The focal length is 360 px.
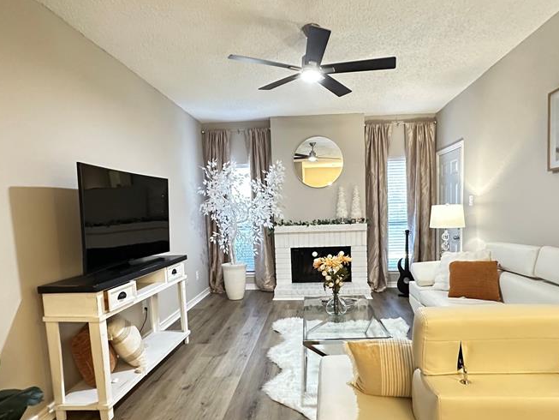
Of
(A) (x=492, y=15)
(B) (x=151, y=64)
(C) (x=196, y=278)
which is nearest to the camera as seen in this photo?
(A) (x=492, y=15)

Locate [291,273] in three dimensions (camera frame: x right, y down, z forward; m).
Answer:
(0.20, 1.01, 5.51)

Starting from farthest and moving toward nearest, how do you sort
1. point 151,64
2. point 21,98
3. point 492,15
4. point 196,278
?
1. point 196,278
2. point 151,64
3. point 492,15
4. point 21,98

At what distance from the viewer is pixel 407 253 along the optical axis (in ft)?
17.5

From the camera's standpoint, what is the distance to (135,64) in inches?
143

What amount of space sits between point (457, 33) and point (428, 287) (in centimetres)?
241

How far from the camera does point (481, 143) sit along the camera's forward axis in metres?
4.20

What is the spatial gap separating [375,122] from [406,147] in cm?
65

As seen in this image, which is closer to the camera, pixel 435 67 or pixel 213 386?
pixel 213 386

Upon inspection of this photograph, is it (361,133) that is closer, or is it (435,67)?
(435,67)

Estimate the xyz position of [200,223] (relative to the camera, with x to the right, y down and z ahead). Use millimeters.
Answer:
(-1218, 240, 5624)

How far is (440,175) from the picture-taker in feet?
18.3

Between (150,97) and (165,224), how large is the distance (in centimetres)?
152

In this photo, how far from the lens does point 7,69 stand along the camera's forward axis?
2.28 meters

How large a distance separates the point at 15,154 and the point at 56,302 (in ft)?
3.07

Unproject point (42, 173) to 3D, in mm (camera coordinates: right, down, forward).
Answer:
(-1578, -225, 2476)

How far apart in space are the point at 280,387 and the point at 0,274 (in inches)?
76.7

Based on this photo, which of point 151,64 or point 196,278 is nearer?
point 151,64

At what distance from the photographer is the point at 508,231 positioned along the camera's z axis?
3.62 m

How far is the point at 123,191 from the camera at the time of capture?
2.92 metres

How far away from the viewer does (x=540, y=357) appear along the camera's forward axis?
3.82 feet

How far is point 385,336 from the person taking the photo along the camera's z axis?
8.40 ft

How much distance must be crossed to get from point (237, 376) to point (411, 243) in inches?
152
